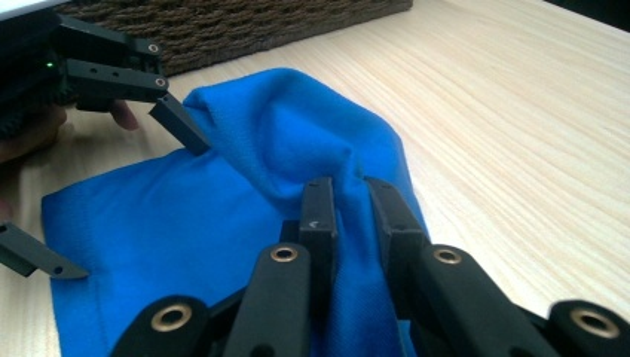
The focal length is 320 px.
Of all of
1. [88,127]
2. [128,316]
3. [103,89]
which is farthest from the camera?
[88,127]

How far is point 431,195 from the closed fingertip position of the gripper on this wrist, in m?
0.107

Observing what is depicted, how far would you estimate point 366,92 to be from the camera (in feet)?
0.878

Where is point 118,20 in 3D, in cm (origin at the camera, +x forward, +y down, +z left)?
(22.7, -11.2, 13.9)

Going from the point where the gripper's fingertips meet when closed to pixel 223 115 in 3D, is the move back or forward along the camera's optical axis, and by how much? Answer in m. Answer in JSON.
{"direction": "forward", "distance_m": 0.069}

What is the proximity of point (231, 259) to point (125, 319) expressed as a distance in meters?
0.053

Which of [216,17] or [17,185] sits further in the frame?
[216,17]

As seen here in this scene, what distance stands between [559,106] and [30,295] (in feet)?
1.214

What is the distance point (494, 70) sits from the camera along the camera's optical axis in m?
0.291

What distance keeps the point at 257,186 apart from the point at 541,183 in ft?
0.590

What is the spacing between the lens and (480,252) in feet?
0.570

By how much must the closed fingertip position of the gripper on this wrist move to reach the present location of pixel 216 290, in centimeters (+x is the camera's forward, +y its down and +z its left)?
(4.3, 4.8, 5.6)

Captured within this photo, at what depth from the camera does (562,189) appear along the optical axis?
203 millimetres

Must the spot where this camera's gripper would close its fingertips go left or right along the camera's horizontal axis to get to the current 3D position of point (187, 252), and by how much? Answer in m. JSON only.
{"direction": "left", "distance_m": 0.076}

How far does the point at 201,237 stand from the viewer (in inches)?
6.95

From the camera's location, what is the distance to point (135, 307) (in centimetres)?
15.2

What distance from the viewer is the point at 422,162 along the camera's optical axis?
0.217 meters

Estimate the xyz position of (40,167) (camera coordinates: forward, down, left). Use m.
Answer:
(0.210, -0.007, 0.180)

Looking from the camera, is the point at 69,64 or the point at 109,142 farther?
the point at 109,142

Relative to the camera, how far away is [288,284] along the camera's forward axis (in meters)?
0.060

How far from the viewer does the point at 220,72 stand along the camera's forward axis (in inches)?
11.21

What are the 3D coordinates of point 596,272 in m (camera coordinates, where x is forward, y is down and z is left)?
(0.167, 0.049, -0.147)

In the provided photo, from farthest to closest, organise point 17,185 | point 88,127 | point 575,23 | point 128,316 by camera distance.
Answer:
1. point 575,23
2. point 88,127
3. point 17,185
4. point 128,316

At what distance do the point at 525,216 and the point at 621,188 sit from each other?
7.4 centimetres

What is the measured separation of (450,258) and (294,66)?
25.7 cm

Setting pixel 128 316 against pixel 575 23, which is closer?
pixel 128 316

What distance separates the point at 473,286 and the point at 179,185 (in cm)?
17.9
